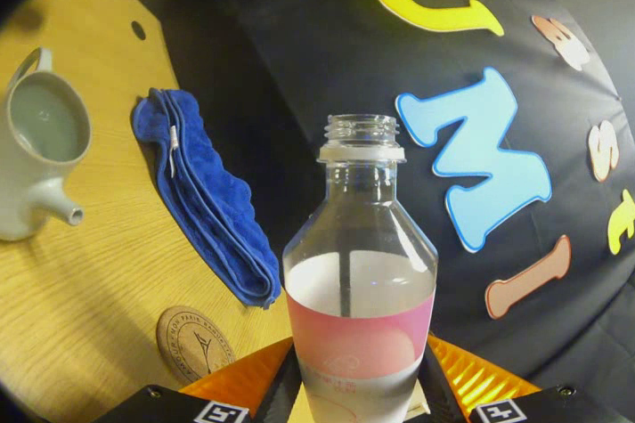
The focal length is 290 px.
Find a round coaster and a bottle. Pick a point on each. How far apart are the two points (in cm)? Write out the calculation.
Round coaster: at (196, 352), depth ≈ 14.7 cm
Bottle: at (358, 260), depth ≈ 9.1 cm
Gap in the image plane ≈ 13.8 cm
Depth gap = 14.7 - 9.1 = 5.6 cm
Total distance = √(gap in the image plane² + depth gap²) = √(13.8² + 5.6²) = 14.9 cm
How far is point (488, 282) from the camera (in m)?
0.568
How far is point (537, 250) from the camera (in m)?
0.584
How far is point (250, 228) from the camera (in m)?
0.350
